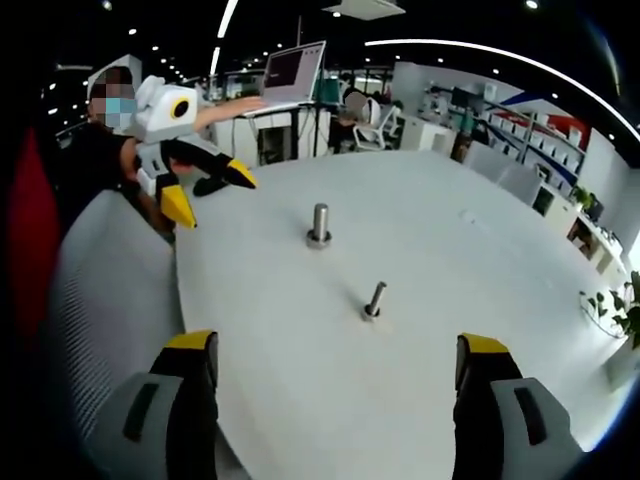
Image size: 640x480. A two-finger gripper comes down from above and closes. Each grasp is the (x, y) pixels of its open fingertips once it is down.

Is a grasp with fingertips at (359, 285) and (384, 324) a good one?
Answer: Yes

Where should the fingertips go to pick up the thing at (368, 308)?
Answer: [[361, 296], [388, 307]]

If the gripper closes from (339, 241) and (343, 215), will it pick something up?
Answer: No

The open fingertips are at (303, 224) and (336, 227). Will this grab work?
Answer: Yes

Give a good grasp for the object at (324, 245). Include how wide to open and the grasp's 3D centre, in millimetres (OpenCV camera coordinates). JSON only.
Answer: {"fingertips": [[307, 215], [334, 235]], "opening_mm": 59, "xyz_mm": [-13, -27, 299]}

